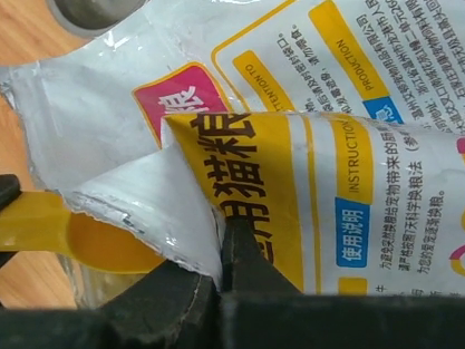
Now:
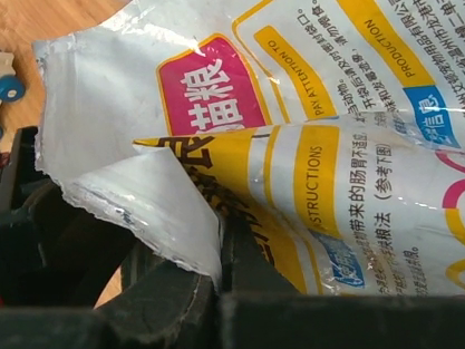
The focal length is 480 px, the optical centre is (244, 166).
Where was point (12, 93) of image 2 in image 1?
out of view
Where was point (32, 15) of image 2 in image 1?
out of view
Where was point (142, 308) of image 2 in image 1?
on the gripper
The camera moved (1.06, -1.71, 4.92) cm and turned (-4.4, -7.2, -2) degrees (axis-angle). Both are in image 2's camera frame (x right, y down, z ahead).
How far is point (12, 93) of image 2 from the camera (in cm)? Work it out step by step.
Same point in image 1: out of view, so can't triangulate
Estimated depth: about 49.4 cm
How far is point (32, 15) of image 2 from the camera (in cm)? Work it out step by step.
Same point in image 1: out of view, so can't triangulate
Estimated depth: about 48.9 cm
